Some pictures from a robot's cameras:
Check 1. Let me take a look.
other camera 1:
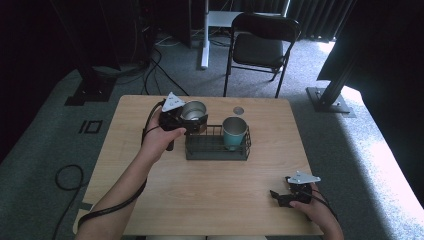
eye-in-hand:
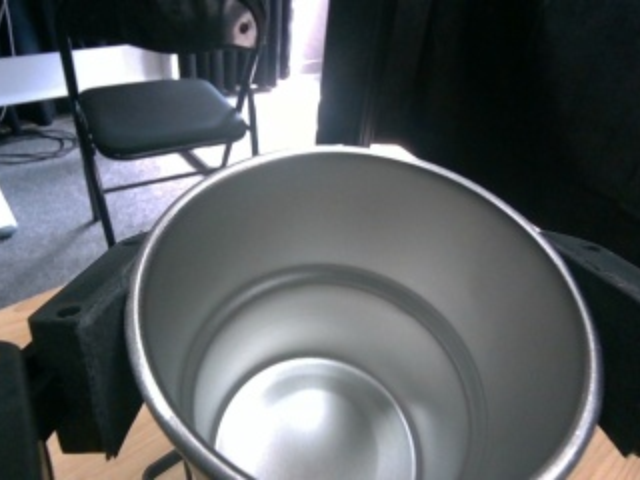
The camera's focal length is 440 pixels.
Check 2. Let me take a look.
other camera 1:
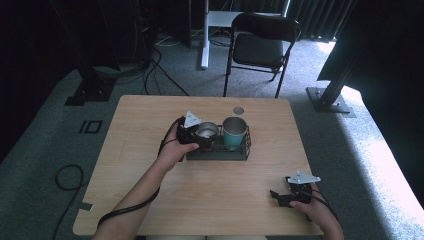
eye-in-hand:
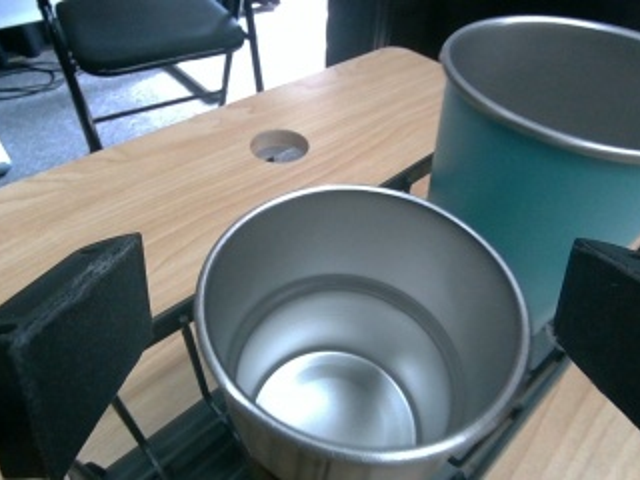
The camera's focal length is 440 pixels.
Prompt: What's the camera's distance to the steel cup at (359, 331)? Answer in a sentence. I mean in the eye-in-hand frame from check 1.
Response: The steel cup at (359, 331) is at a depth of 4.4 inches.

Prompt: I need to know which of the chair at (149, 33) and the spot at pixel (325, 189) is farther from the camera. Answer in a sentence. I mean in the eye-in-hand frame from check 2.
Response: Of the pair the chair at (149, 33) and the spot at pixel (325, 189), the one farther out is the chair at (149, 33).

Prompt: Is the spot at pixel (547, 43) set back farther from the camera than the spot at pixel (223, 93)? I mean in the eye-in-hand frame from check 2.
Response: no

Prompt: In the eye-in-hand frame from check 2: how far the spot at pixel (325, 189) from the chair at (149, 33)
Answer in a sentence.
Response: Taking depth into account, the spot at pixel (325, 189) and the chair at (149, 33) are 38.3 inches apart.

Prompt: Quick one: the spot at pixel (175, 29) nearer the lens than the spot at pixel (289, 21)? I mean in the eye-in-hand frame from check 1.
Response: yes

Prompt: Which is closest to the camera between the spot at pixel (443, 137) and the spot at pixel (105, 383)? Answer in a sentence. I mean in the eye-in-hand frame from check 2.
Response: Between the spot at pixel (105, 383) and the spot at pixel (443, 137), the nearer to the camera turns out to be the spot at pixel (105, 383).

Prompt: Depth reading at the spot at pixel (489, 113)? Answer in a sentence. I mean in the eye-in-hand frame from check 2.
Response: The spot at pixel (489, 113) has a depth from the camera of 4.4 inches.

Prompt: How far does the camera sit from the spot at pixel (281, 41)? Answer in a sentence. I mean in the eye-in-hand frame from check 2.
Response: The photo places the spot at pixel (281, 41) at a depth of 78.5 inches.

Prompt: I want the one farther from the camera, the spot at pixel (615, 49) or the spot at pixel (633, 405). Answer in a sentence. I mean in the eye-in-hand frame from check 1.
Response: Between the spot at pixel (615, 49) and the spot at pixel (633, 405), the greater distance from the camera belongs to the spot at pixel (615, 49).

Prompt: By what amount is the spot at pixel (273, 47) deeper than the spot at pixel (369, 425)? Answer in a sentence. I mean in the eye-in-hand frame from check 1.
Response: Relative to the camera, the spot at pixel (273, 47) is deeper than the spot at pixel (369, 425) by 91.8 inches.

